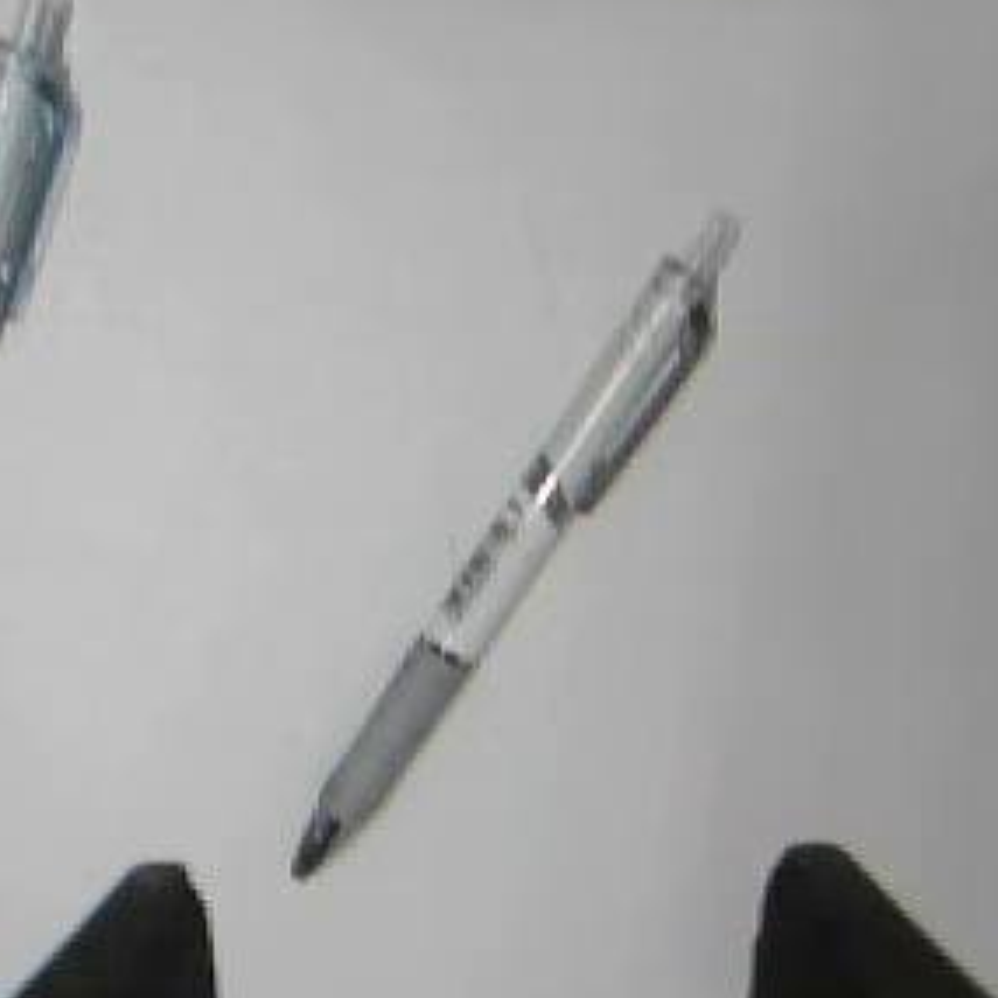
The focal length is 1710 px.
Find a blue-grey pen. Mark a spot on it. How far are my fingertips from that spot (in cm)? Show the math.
Where the fingertips would meet: at (492, 993), depth ≈ 12.1 cm
Blue-grey pen: at (667, 330), depth ≈ 30.5 cm
Forward = object depth - fingertip depth = 30.5 - 12.1 = 18.4 cm
Right of the fingertips ≈ 2.9 cm
Down from the fingertips ≈ -7.9 cm
Straight-line distance = √(forward² + right² + down²) = √(18.4² + 2.9² + (-7.9)²) = 20.2 cm
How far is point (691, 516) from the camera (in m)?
0.321
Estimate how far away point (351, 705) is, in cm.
32.9
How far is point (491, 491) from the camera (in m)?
0.320
